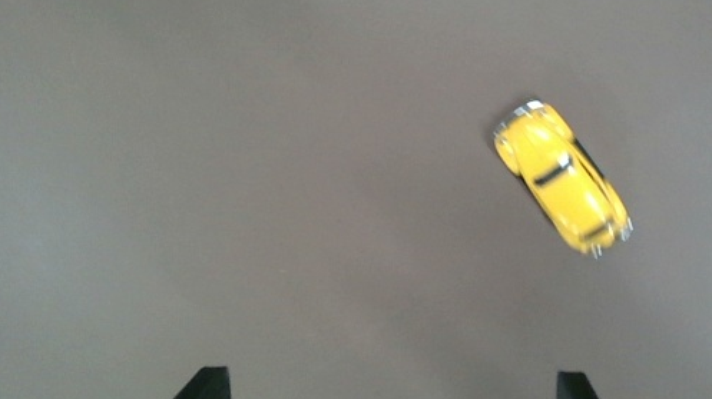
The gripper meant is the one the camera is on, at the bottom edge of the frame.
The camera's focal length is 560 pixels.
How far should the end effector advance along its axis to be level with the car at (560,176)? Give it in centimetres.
18.7
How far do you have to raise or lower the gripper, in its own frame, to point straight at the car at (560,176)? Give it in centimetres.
up by 4.1
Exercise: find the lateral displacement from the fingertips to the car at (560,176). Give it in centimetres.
right by 9.1
